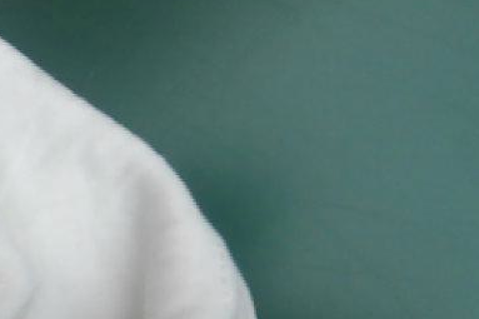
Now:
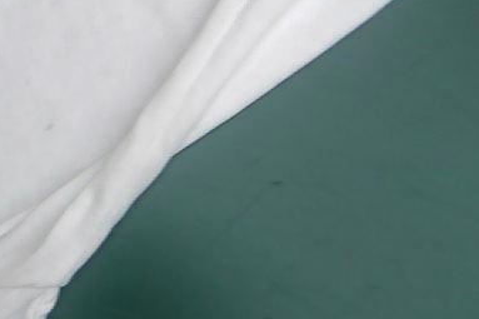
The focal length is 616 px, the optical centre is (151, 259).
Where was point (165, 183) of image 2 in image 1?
out of view
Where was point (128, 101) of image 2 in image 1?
out of view
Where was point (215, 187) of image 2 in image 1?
out of view
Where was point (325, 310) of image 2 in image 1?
out of view
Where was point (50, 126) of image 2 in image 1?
out of view
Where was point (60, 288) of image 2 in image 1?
out of view
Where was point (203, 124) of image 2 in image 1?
out of view
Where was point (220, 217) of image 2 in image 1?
out of view
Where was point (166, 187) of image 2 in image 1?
out of view
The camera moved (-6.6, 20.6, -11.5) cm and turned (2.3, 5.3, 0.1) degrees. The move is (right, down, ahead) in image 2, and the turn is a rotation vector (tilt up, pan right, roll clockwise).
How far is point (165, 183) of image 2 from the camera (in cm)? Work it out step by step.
Match in image 1: out of view, so can't triangulate
Depth ≈ 25.7 cm
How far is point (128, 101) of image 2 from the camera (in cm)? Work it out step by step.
Match in image 1: out of view, so can't triangulate
Depth ≈ 25.5 cm
